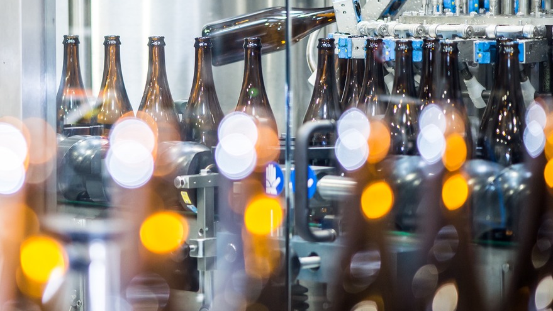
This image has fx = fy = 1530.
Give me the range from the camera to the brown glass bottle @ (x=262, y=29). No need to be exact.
2.9 m
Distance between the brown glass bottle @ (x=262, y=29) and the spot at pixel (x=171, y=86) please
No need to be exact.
0.2 m
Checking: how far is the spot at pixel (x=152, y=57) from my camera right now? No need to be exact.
3.1 m
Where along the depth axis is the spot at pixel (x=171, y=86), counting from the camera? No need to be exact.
3.1 m
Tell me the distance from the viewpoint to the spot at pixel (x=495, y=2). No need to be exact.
2.7 m
